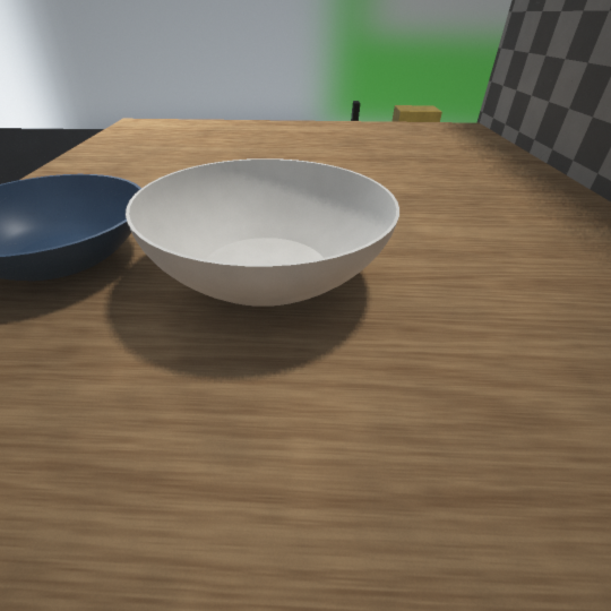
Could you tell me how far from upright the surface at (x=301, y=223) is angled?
48 degrees
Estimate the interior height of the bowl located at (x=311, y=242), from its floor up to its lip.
2.5 inches
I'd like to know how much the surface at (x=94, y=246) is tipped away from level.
61 degrees
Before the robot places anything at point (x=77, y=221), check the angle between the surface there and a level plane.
37 degrees
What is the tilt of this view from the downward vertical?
53 degrees
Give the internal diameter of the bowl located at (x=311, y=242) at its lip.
8.0 inches
